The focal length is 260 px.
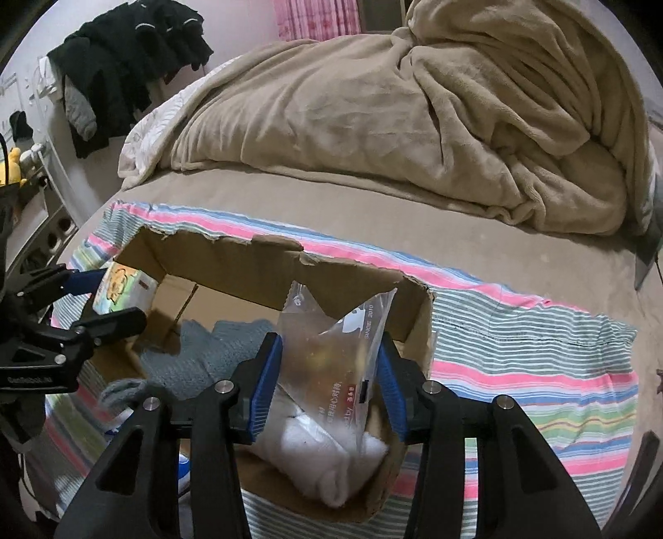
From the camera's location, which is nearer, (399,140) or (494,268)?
(494,268)

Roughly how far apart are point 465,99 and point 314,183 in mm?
252

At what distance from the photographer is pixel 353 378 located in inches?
4.39

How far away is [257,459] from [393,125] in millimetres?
365

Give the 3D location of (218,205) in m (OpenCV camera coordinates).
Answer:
(-0.173, -0.105, 0.368)

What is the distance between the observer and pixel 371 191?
1.127ft

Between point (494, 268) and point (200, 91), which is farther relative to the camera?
point (200, 91)

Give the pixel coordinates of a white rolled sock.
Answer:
(327, 452)

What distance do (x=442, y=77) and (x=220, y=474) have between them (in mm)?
395

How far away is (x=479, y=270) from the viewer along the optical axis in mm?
242

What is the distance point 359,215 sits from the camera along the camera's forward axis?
314mm

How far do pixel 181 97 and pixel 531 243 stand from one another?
2.710 ft

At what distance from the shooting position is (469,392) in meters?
0.143

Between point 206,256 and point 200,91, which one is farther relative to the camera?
point 200,91

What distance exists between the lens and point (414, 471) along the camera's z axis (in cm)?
11.0

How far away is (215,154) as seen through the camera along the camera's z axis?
17.09 inches

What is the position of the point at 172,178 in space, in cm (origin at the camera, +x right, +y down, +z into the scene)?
(-36.1, -21.7, 48.5)

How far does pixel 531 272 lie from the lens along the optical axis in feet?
0.755
